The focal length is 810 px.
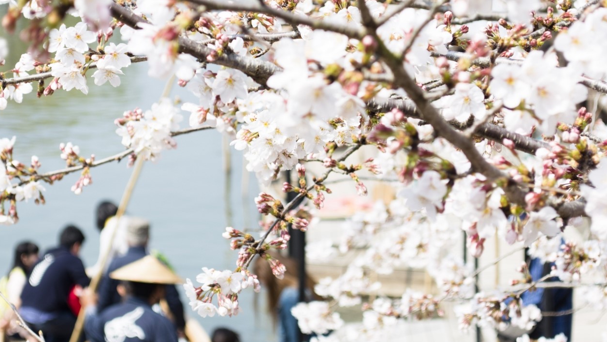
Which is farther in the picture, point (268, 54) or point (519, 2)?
point (268, 54)

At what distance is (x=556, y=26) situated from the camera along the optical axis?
2.23m

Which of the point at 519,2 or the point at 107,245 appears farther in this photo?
the point at 107,245

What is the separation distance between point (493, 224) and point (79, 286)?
19.3 ft

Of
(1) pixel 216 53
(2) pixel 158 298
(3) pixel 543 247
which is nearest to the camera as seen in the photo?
(1) pixel 216 53

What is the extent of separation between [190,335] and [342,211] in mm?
4092

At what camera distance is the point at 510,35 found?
2075mm

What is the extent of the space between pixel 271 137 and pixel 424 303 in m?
2.94

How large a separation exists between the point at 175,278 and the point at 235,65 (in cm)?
383

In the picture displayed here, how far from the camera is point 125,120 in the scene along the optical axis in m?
2.52

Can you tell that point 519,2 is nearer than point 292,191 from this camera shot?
Yes

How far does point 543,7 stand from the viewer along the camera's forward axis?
11.4 feet

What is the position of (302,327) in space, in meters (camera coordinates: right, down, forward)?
(-0.01, 1.01, 5.24)

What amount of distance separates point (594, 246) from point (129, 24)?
269cm

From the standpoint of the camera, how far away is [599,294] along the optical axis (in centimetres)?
473

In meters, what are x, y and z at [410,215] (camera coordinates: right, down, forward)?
(0.80, 0.34, 6.09)

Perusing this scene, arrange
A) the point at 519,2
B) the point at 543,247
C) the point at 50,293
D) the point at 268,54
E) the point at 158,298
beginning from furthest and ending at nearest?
the point at 50,293 > the point at 158,298 > the point at 543,247 > the point at 268,54 > the point at 519,2

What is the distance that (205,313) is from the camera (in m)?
2.36

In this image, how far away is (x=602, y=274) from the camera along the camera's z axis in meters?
6.38

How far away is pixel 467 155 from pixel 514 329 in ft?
12.7

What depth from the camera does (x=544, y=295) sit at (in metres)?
4.52

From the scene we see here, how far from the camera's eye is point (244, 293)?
12.2m

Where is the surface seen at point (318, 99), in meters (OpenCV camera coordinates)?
(0.02, -0.12, 1.35)
